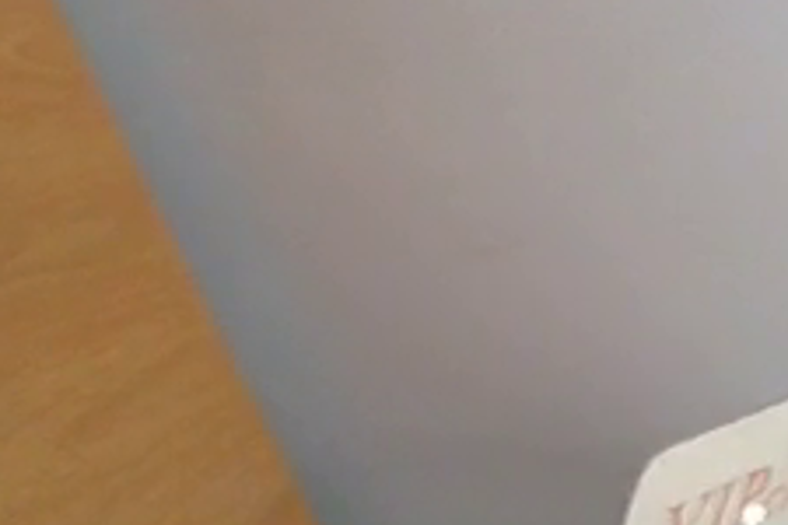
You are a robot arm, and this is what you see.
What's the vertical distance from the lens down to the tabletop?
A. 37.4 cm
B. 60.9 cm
A

